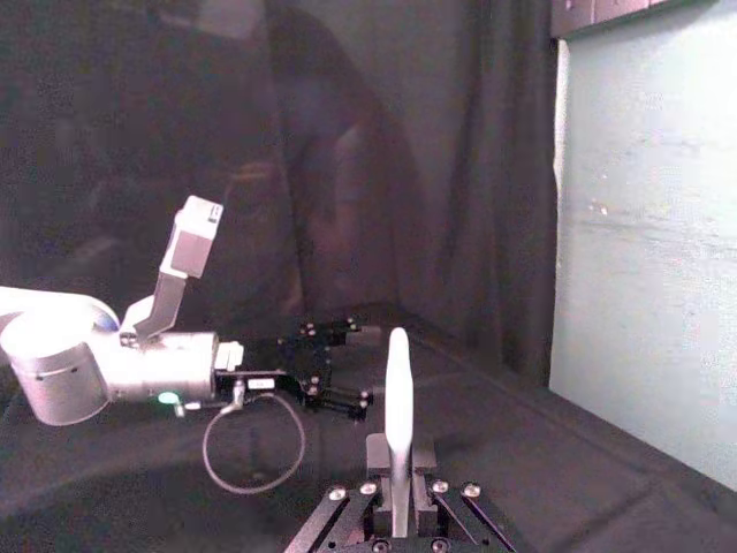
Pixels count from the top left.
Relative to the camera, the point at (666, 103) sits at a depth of 68.0 cm.
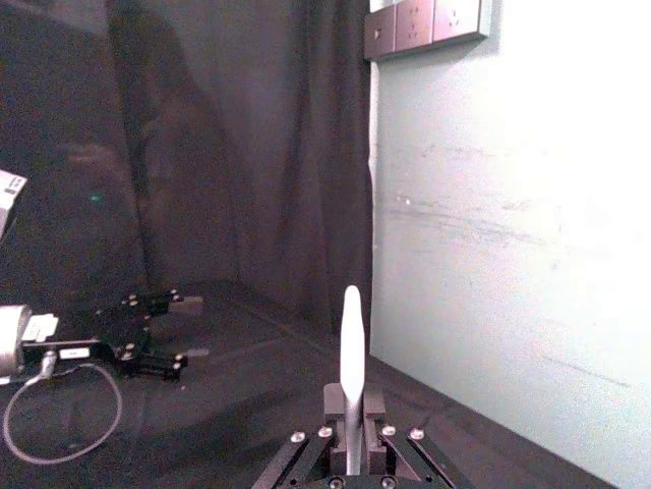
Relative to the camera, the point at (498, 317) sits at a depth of 74.5 cm.
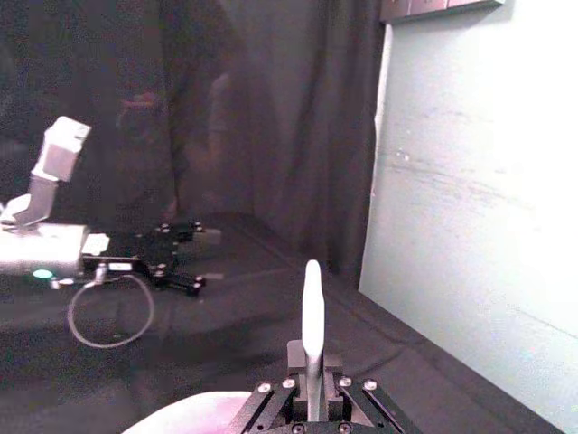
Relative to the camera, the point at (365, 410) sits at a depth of 11.9 cm.
